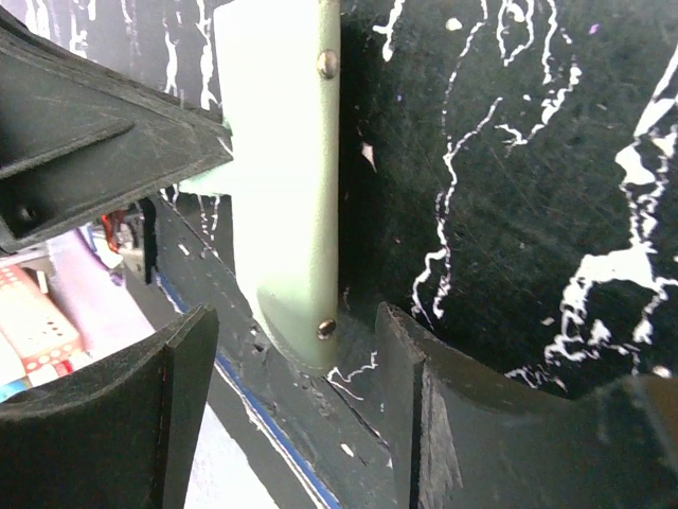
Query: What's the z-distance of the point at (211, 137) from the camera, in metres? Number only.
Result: 0.161
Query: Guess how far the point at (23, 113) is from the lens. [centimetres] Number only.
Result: 13.8
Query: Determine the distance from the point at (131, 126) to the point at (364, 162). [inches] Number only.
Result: 3.1
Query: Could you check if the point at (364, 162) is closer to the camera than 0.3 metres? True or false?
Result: True
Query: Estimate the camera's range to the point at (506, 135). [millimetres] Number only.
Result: 108
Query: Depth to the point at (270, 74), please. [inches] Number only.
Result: 5.1
